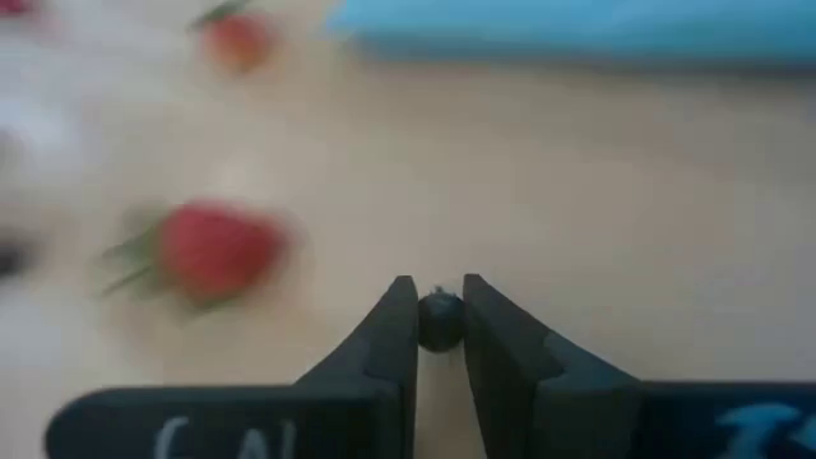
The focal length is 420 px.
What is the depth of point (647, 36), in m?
0.108
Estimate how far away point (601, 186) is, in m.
0.113
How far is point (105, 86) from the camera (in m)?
0.263
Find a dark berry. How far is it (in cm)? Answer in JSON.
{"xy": [439, 323], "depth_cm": 10.5}
